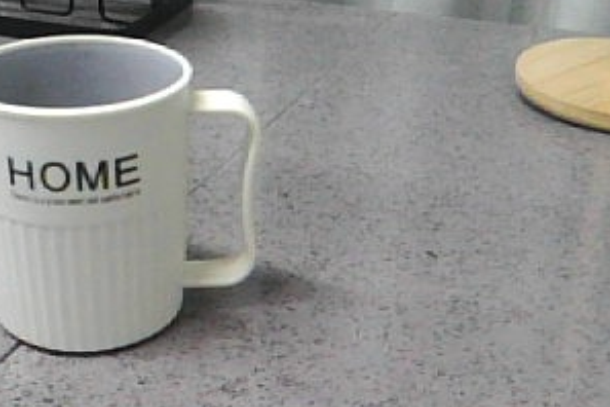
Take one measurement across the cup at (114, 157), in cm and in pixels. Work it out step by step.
Real span ~ 11.4 cm
Endpoints: (93, 36), (146, 337)
Span in pixels = sqrt((146 - 93)**2 + (337 - 36)**2) = 306 px
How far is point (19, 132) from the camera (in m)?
0.327
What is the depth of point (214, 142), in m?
0.547
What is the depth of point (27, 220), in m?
0.347
